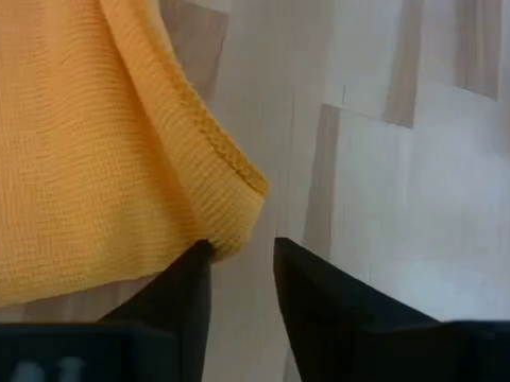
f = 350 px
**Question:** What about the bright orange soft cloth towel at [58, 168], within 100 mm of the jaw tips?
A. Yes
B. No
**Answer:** A

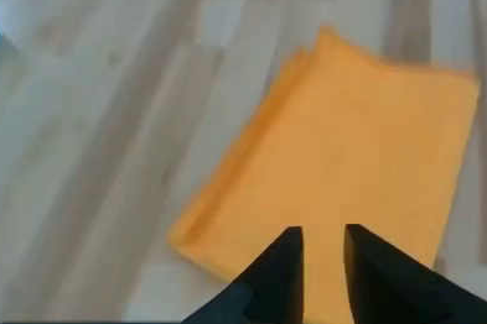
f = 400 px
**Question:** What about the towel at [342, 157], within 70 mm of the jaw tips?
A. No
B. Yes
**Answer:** A

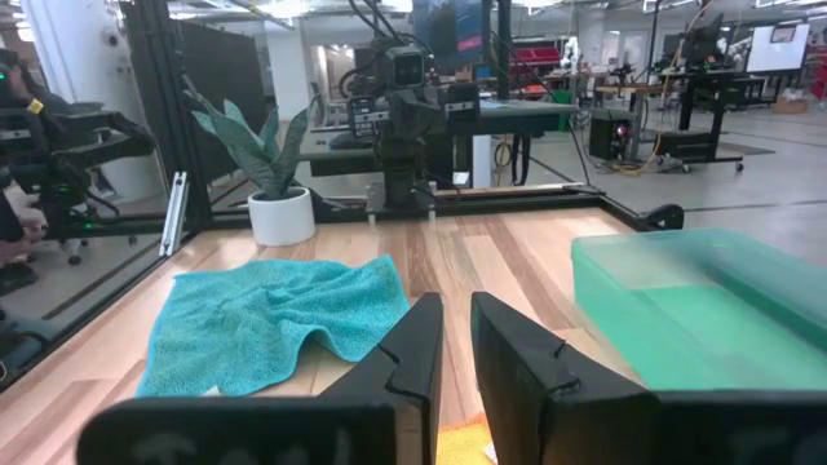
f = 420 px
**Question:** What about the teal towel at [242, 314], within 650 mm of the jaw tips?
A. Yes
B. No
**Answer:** A

